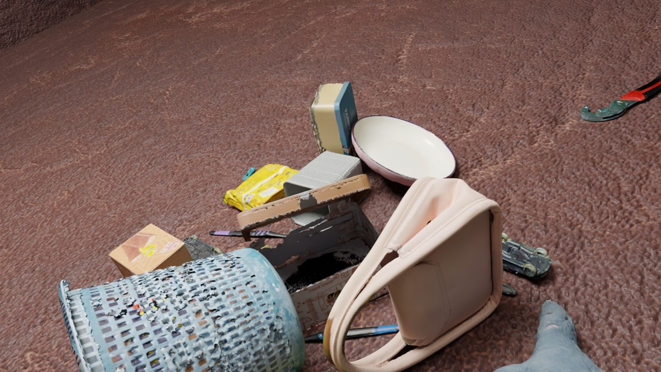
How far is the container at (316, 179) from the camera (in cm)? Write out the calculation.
Edge pixels: (291, 218), (361, 162)
Actual size: about 15.0 cm
Size in the image = sqrt((361 - 291)^2 + (218 - 162)^2) = 90 px
Focal length: about 470 px
Distance = focal length * actual size / size in the image = 470 * 15.0 / 90 = 78.3 cm
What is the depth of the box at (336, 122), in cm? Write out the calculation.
Edge pixels: (331, 83), (341, 153)
Actual size: about 12.8 cm
Size in the image = sqrt((341 - 331)^2 + (153 - 83)^2) = 71 px
Distance = focal length * actual size / size in the image = 470 * 12.8 / 71 = 84.7 cm
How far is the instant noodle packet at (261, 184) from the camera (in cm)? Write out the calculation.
Edge pixels: (223, 197), (297, 171)
Actual size: about 14.4 cm
Size in the image = sqrt((297 - 223)^2 + (197 - 171)^2) = 78 px
Distance = focal length * actual size / size in the image = 470 * 14.4 / 78 = 86.8 cm
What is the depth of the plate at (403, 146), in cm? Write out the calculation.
Edge pixels: (351, 133), (455, 170)
Actual size: about 19.3 cm
Size in the image = sqrt((455 - 351)^2 + (170 - 133)^2) = 110 px
Distance = focal length * actual size / size in the image = 470 * 19.3 / 110 = 82.5 cm
